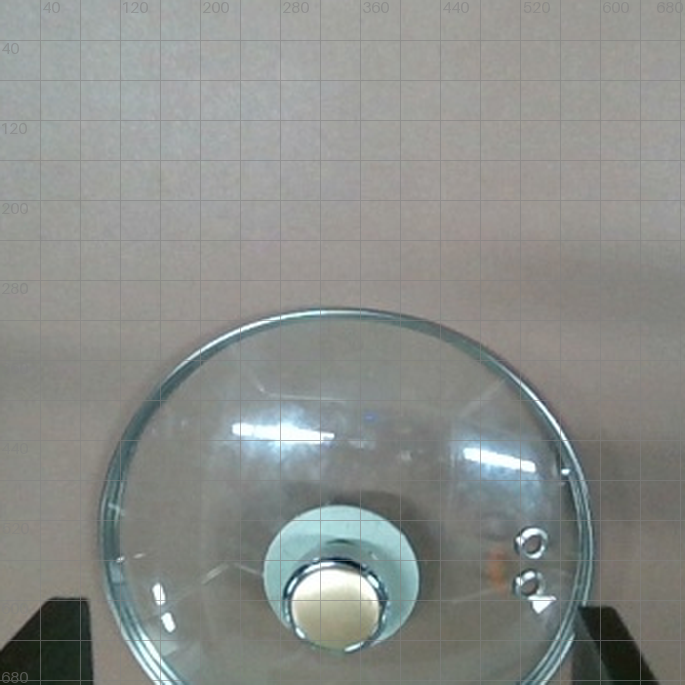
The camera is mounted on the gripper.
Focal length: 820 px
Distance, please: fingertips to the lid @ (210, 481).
~24.6 centimetres
